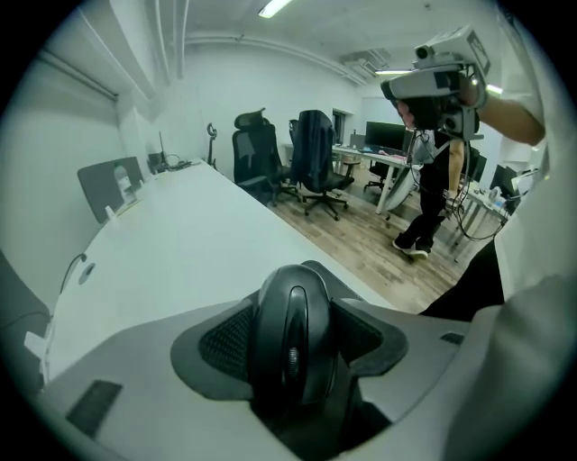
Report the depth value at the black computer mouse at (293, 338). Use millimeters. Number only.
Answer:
80
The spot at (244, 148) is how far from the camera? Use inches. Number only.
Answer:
44.6
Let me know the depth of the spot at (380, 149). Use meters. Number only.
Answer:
1.878
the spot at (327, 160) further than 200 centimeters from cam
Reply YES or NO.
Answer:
NO
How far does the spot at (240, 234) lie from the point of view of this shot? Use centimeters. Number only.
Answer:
22.8
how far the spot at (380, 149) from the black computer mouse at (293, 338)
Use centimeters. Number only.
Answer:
282.1
